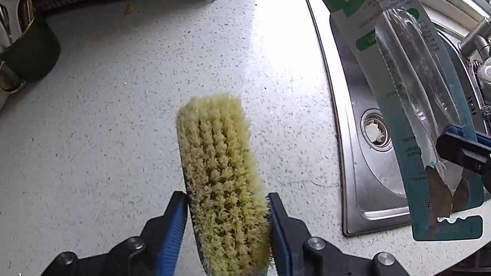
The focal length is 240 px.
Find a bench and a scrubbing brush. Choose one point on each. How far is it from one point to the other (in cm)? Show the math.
Bench: at (102, 115), depth ~ 26.2 cm
Scrubbing brush: at (222, 186), depth ~ 10.1 cm
Gap across the image ~ 15.3 cm
Depth gap = 26.2 - 10.1 = 16.1 cm
Straight-line distance = sqrt(gap across the image**2 + depth gap**2) = sqrt(15.3**2 + 16.1**2) = 22.2 cm
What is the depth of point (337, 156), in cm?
24.6
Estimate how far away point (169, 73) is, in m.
0.280
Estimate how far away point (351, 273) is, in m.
0.063
